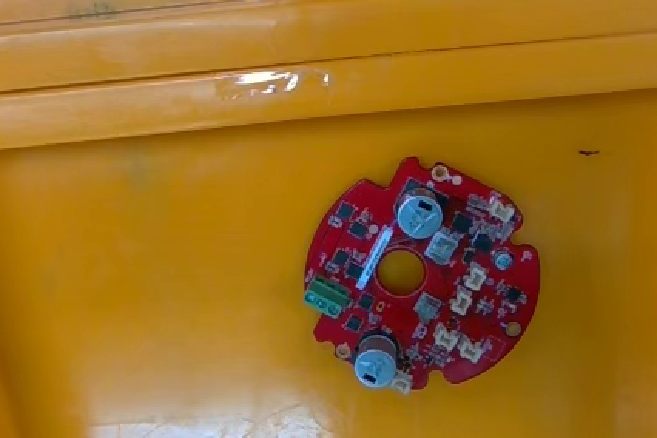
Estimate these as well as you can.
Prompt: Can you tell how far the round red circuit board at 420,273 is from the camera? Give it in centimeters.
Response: 24.7 centimeters.

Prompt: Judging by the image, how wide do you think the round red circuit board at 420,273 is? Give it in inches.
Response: Approximately 3.7 inches.

